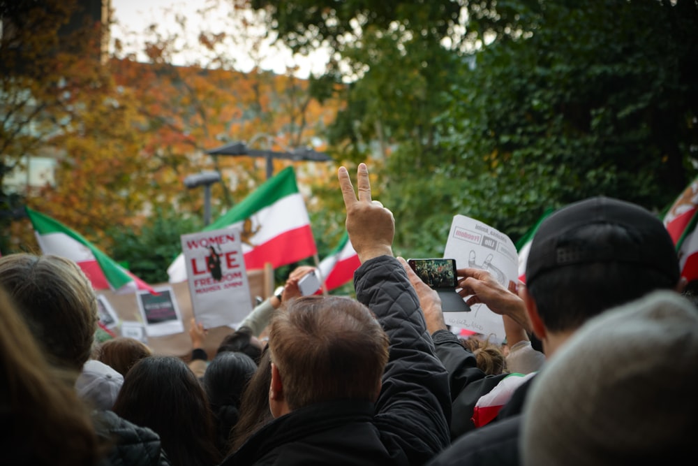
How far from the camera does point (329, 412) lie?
188cm

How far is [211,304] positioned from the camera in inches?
243

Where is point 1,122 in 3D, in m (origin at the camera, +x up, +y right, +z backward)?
(2.23, -7.02, -14.15)

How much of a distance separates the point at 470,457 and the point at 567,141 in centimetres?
817

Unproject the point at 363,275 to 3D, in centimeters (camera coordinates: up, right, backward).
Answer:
(-15, 5, -241)

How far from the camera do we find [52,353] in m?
1.84

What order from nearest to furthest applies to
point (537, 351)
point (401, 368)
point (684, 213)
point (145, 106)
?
point (401, 368) < point (537, 351) < point (684, 213) < point (145, 106)

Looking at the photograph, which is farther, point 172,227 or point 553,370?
point 172,227

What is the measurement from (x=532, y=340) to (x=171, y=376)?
1432 mm

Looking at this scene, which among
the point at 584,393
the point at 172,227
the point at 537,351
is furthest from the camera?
the point at 172,227

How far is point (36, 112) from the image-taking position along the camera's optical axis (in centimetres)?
1419

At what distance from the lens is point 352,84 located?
1664 cm

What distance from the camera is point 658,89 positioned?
8125 mm

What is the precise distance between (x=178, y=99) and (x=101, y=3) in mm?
3639

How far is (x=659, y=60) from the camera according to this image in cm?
817

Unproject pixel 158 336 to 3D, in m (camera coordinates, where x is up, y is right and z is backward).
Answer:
(-1.08, -2.00, -7.32)

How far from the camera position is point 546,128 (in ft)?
30.5

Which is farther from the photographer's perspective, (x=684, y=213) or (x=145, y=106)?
(x=145, y=106)

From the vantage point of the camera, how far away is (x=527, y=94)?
9.42 m

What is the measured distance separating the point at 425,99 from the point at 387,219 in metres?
13.1

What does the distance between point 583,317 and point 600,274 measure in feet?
0.33

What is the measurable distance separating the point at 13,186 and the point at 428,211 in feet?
30.2
